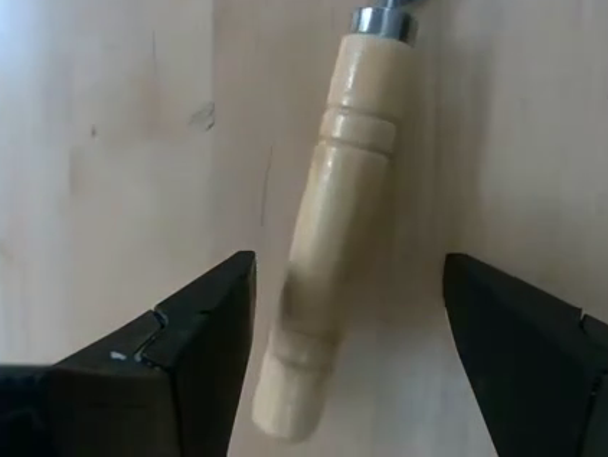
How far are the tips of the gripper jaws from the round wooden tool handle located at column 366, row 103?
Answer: Distance is 4.1 cm.
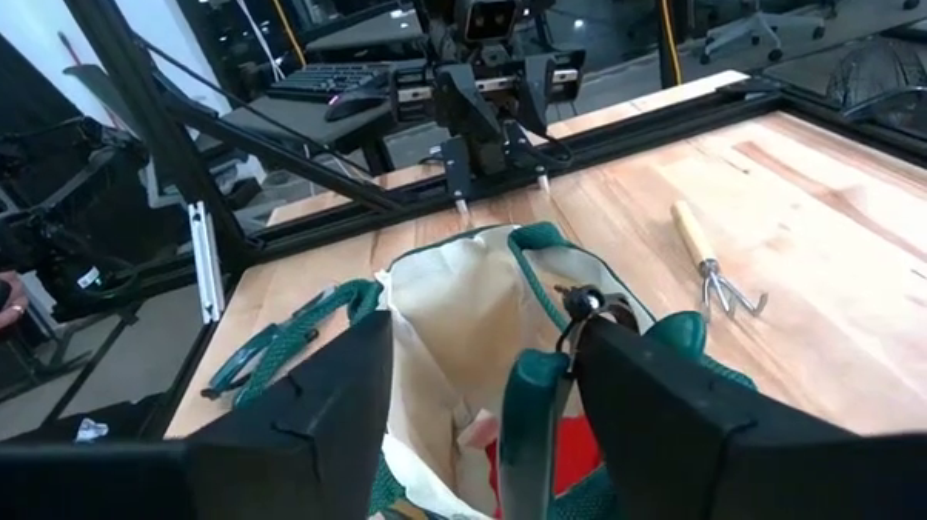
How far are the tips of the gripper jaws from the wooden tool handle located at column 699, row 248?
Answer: Distance is 38.0 cm.
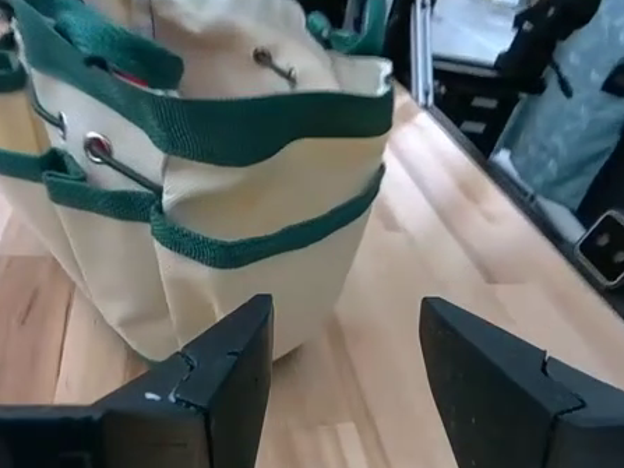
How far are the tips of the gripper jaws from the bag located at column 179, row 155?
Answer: Distance is 7.2 cm.
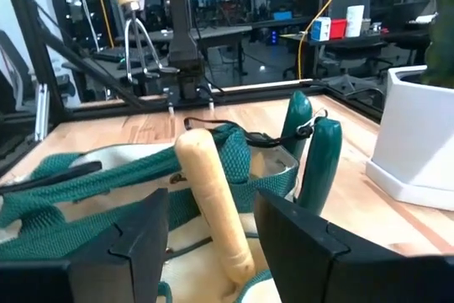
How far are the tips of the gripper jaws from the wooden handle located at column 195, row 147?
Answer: Distance is 2.2 cm.
